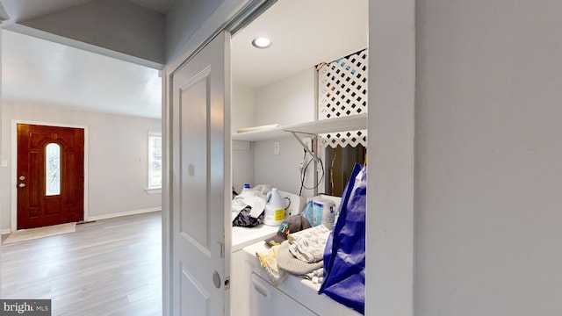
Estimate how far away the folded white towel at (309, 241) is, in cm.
106.7
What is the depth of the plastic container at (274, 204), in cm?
157.2
